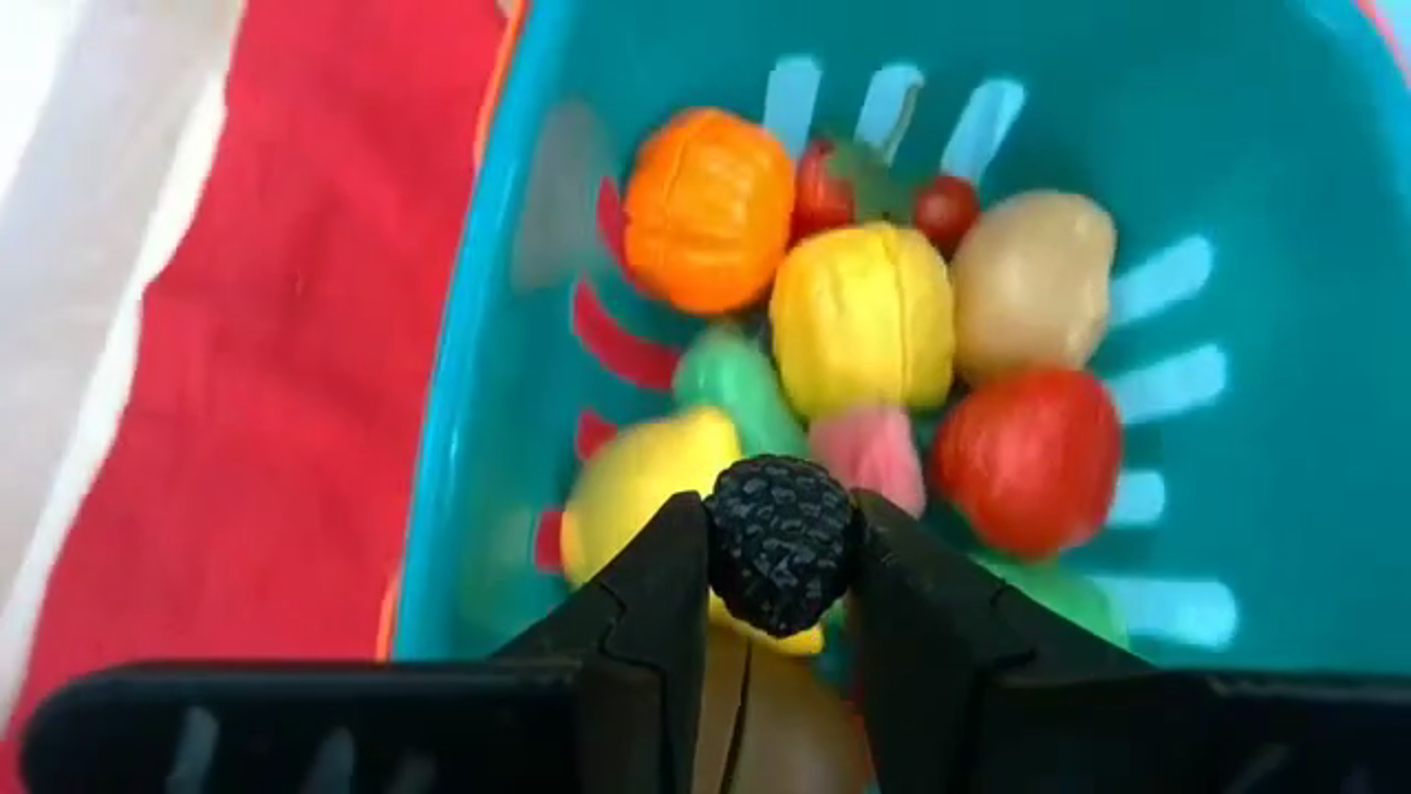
Would the produce seen at (708, 208) make it through a 8 cm-wide passage?
Yes.
closest to cam between the small dark bumpy ball and the produce seen at (708, 208)?
The small dark bumpy ball.
